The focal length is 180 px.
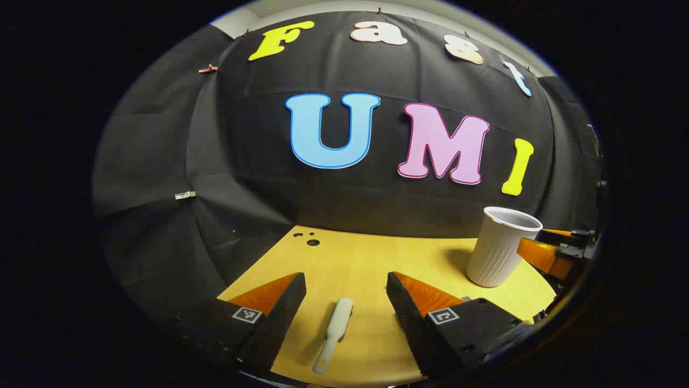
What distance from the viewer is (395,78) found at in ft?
1.501

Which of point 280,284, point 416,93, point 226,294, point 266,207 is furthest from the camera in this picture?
point 266,207

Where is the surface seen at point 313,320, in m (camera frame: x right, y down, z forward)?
(-0.072, 0.322, 0.301)

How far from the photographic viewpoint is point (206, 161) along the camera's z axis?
0.525m

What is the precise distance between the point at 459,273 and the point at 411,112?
2.145 ft

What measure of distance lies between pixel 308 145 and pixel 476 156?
64.6 cm

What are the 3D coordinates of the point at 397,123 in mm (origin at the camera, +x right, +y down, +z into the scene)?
(187, -295, 527)

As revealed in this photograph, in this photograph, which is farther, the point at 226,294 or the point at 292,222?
the point at 292,222

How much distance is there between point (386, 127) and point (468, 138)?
325 millimetres

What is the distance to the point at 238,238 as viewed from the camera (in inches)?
25.66

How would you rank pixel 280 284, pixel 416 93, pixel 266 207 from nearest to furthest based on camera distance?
pixel 280 284, pixel 416 93, pixel 266 207

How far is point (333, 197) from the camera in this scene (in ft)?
2.172

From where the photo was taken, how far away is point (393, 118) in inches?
20.54

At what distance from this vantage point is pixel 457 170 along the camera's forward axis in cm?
54.4

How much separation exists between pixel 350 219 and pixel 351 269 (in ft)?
0.801

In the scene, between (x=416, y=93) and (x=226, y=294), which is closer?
(x=226, y=294)

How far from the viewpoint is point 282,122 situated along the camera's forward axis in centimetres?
55.9

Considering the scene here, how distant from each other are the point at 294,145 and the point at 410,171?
436 millimetres

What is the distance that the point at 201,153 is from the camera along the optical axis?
1.626 ft

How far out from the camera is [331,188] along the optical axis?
25.50 inches

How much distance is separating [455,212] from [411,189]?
237mm

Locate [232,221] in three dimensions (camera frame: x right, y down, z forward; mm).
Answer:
(-484, 115, 633)
